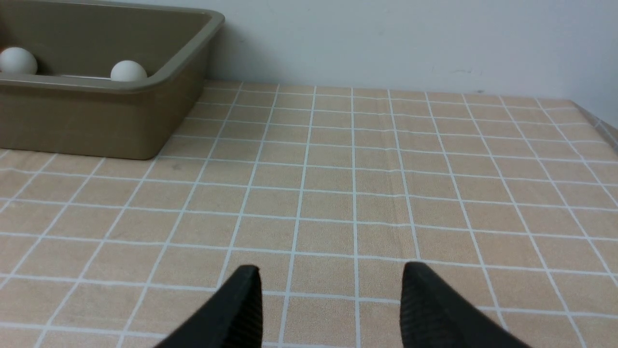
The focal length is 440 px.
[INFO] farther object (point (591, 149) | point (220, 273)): point (591, 149)
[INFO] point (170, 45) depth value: 53.3 centimetres
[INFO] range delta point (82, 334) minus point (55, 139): -13.7 centimetres
